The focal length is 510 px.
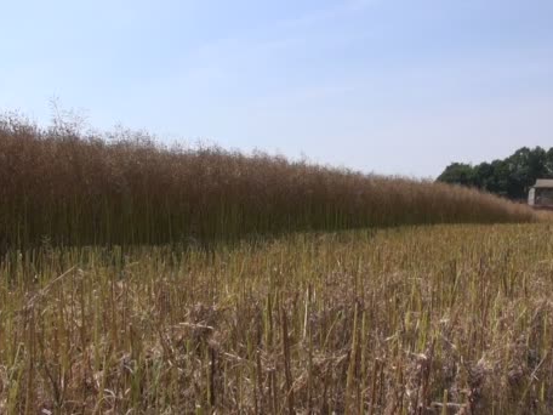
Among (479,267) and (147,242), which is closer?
(479,267)

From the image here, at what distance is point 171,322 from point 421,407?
119 centimetres

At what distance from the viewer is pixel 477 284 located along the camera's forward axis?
135 inches

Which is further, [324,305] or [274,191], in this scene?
[274,191]

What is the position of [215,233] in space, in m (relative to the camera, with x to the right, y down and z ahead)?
(-0.88, 0.37, 7.28)

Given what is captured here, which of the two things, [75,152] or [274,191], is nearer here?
[75,152]

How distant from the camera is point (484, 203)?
16.8 m

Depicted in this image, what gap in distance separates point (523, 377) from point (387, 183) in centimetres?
1033

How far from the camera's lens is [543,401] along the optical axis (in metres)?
2.31

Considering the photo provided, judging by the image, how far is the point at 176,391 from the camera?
1845mm

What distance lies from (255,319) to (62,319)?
86 cm

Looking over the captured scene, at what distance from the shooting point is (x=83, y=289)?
2665mm

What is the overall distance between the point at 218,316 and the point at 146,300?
0.53 meters

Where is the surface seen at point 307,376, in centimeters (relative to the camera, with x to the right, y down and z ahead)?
(11, 63, 190)

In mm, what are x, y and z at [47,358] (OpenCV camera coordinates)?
(-926, 612, 2053)

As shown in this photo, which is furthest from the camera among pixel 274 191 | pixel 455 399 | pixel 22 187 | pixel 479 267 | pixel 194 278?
pixel 274 191

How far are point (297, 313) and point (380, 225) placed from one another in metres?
9.01

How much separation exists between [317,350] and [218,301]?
73 cm

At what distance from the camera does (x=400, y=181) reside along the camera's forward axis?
13.6 m

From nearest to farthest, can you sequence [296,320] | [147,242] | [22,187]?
[296,320] < [22,187] < [147,242]

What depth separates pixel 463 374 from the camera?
2111 mm

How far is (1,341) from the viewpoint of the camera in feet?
6.95

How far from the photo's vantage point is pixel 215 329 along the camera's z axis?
2.30 m
